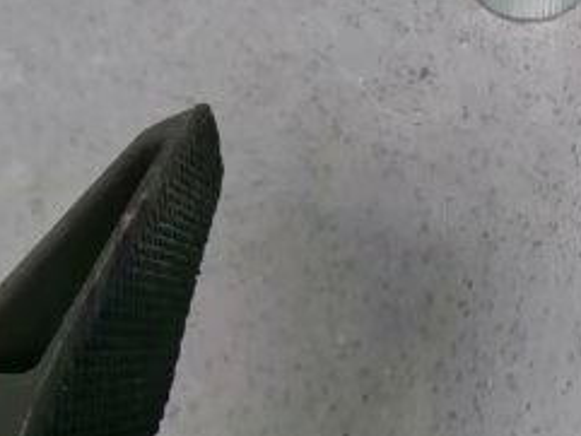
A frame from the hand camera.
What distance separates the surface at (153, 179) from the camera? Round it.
4 inches
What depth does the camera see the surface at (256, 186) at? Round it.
16 inches
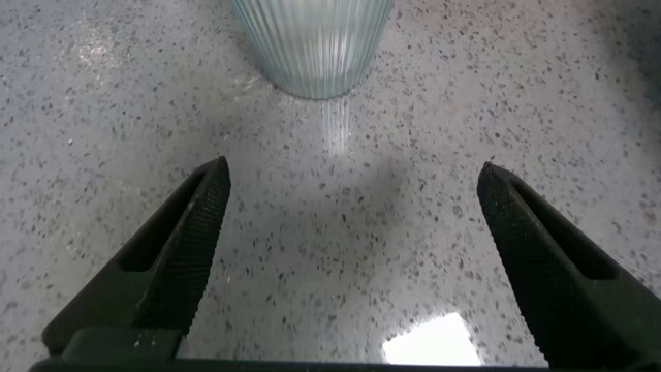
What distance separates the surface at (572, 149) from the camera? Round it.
8 inches
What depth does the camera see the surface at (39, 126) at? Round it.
8 inches
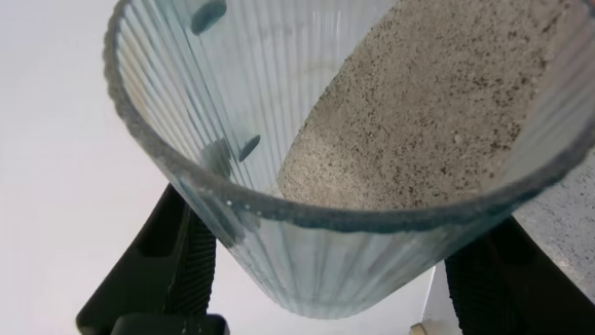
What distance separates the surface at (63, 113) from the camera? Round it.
11 inches
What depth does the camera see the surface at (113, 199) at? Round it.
14 inches
